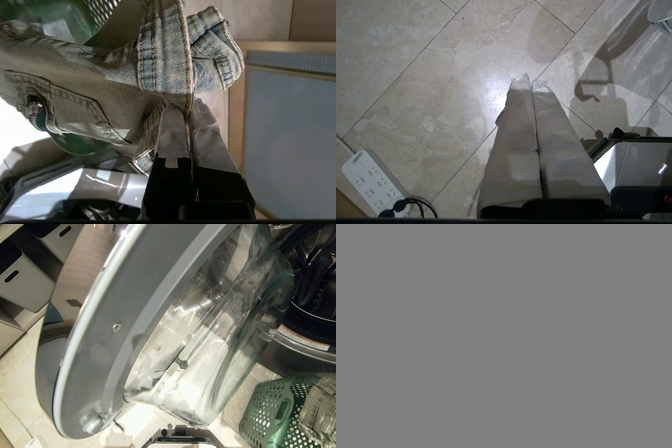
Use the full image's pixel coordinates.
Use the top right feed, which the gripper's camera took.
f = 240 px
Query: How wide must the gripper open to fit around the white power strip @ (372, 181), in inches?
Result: 4.2 inches
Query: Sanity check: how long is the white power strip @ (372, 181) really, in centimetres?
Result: 19.0 centimetres
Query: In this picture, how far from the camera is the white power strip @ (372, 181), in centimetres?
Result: 69.9 centimetres
